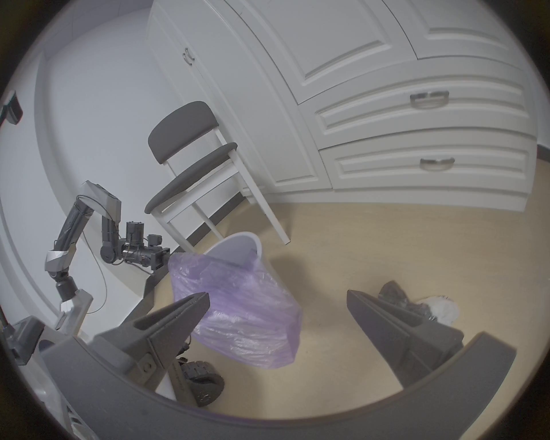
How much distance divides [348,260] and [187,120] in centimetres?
95.0

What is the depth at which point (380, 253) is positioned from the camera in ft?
1.22

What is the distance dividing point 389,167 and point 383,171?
0.083 feet

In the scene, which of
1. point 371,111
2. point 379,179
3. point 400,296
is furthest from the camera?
point 379,179

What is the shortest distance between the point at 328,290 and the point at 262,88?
74.1 centimetres

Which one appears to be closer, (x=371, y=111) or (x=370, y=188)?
(x=371, y=111)

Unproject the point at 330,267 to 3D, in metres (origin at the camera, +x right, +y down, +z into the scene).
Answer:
(0.173, 0.144, 0.432)

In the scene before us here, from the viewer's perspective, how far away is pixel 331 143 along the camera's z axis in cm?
47.4

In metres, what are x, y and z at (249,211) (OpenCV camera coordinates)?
(-0.192, -0.072, 1.134)

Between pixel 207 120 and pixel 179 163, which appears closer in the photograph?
pixel 207 120

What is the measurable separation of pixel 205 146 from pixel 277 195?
697mm

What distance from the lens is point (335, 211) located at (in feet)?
2.07

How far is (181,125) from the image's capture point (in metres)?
0.61

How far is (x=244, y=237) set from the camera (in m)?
0.34

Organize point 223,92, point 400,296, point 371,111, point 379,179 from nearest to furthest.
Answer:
point 400,296 → point 371,111 → point 379,179 → point 223,92

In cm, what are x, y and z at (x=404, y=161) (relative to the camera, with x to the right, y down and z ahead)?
(39.9, -18.2, 34.8)

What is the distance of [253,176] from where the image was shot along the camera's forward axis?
92.8cm

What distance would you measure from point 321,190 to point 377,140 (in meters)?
0.34

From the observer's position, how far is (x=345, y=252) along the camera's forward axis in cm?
44.3

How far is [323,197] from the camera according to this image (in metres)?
0.70

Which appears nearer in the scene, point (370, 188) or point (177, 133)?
point (370, 188)

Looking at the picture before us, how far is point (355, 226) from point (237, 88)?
0.76m

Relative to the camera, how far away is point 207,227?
4.112ft
